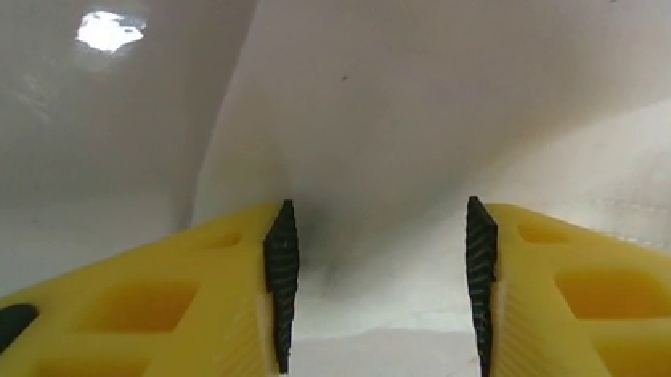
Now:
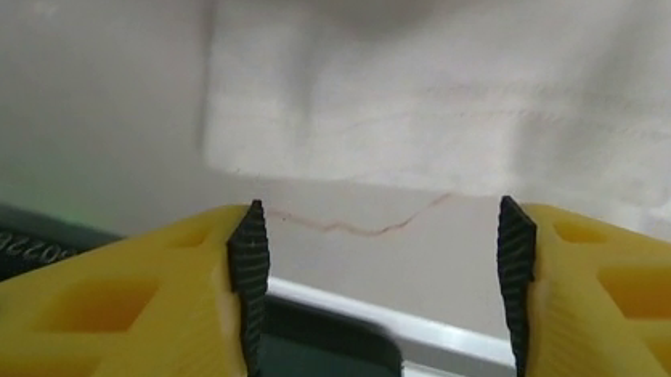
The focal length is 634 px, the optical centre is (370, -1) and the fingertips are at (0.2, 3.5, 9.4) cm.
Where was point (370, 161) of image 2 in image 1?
[399, 306]
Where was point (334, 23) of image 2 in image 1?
[378, 111]
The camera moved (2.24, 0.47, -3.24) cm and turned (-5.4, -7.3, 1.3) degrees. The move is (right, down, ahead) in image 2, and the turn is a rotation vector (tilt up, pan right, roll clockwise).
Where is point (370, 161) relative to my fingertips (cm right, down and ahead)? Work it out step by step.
Match in image 1: (399, 306)
Lens distortion: small
With the camera's turn undone = (399, 306) rotated by (5.4, 7.3, -1.3) degrees = (484, 237)
Disparity in x = 484 - 370 = 114 px
Pixels from centre = 484 - 370 = 114 px
Depth = (focal length * move right - pixels from centre * move ahead) / disparity = (634 * 2.24 - 114 * (-3.24)) / 114 = (1420.16 - (-369.36)) / 114 = 1789.52 / 114 = 15.7 cm
Right of the camera = (x - centre x) * depth / focal length = (370 - 370) * 15.7 / 634 = 0.0 cm
Down from the camera = (y - centre y) * depth / focal length = (161 - (-1)) * 15.7 / 634 = 4.0 cm
From the fingertips = (right, down, depth) - fingertips = (0.0, 4.0, 15.7) - (0.2, 3.5, 9.4) = (-0.2, 0.5, 6.3) cm
Between the fingers? no
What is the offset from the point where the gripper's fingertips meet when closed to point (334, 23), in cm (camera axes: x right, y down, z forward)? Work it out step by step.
Match in image 1: (378, 111)
Lens distortion: small
With the camera's turn undone = (378, 111) rotated by (5.4, 7.3, -1.3) degrees = (461, 50)
Disparity in x = 461 - 334 = 127 px
Pixels from centre = 461 - 370 = 91 px
Depth = (focal length * move right - pixels from centre * move ahead) / disparity = (634 * 2.24 - 91 * (-3.24)) / 127 = (1420.16 - (-294.84)) / 127 = 1715 / 127 = 13.5 cm
Right of the camera = (x - centre x) * depth / focal length = (334 - 370) * 13.5 / 634 = -0.8 cm
Down from the camera = (y - centre y) * depth / focal length = (23 - (-1)) * 13.5 / 634 = 0.5 cm
From the fingertips = (right, down, depth) - fingertips = (-0.8, 0.5, 13.5) - (0.2, 3.5, 9.4) = (-1.0, -3.0, 4.1) cm
Between the fingers? no
